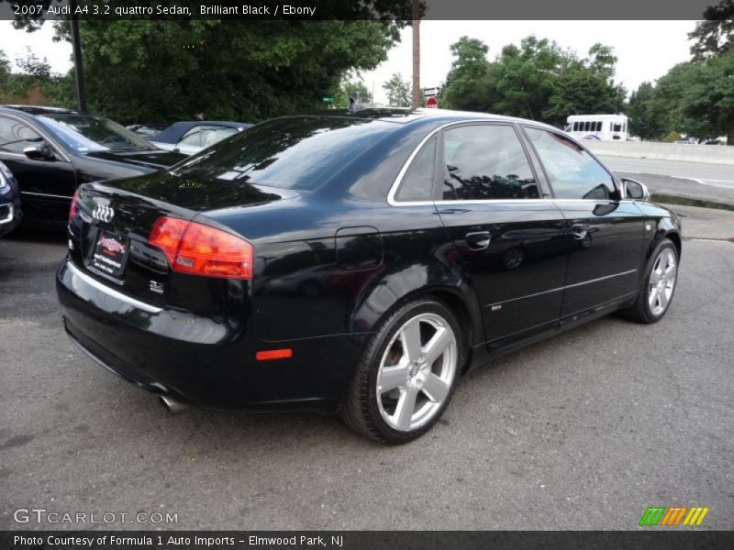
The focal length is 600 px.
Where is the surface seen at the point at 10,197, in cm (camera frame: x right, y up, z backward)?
(-326, 71, -548)

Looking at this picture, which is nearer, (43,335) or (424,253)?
(424,253)

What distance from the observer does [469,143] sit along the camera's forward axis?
3.32 meters

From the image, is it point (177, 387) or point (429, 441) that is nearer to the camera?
point (177, 387)

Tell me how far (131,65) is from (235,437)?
1706 cm

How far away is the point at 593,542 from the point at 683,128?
2814 inches

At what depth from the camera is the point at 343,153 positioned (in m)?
2.91

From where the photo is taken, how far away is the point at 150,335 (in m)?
2.41

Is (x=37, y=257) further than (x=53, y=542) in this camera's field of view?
Yes

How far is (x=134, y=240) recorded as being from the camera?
256cm

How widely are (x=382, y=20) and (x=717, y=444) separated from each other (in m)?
20.4

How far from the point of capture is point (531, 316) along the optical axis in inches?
138

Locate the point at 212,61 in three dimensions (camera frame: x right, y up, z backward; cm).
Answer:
(-498, 687, -1930)

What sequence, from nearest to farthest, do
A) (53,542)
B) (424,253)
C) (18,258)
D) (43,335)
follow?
(53,542) < (424,253) < (43,335) < (18,258)

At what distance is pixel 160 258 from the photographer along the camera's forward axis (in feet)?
7.99

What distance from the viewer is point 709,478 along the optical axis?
2725 mm

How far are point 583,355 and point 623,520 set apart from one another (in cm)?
187

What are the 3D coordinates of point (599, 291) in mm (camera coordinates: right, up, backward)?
(1582, -115, -4074)

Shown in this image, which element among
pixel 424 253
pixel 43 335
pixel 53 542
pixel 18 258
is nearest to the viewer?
pixel 53 542

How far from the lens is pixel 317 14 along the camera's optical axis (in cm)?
1875

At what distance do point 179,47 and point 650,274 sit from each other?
1609cm

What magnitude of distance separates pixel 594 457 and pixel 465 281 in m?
1.04

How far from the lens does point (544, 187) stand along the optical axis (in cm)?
364
